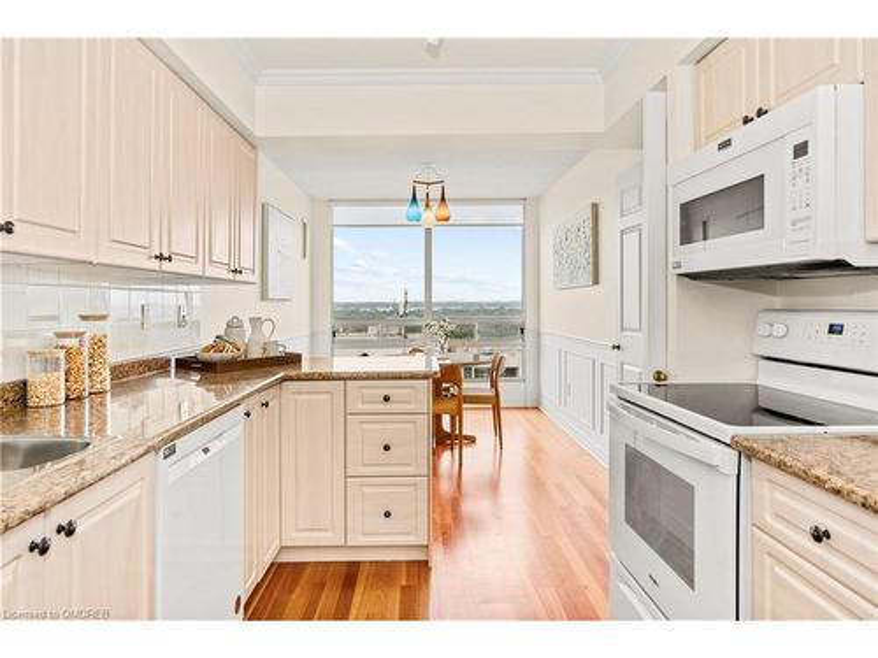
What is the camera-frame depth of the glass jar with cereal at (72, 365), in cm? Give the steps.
Edge pixels: (70, 331), (76, 400)
Real size across the line of sight ≈ 23.6 cm
Size in pixels = √((76 - 70)² + (400 - 331)²) = 69 px
Focal length ≈ 590 px
Depth = focal length · real size / size in pixels = 590 · 23.6 / 69 = 201.8 cm
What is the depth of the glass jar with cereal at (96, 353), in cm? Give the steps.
Edge pixels: (94, 312), (95, 394)
Real size across the line of sight ≈ 30.2 cm
Size in pixels = √((95 - 94)² + (394 - 312)²) = 82 px
Depth = focal length · real size / size in pixels = 590 · 30.2 / 82 = 217.3 cm
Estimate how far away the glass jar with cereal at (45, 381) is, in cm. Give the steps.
Edge pixels: (44, 348), (46, 407)
Real size across the line of sight ≈ 18.6 cm
Size in pixels = √((46 - 44)² + (407 - 348)²) = 59 px
Depth = focal length · real size / size in pixels = 590 · 18.6 / 59 = 186.0 cm
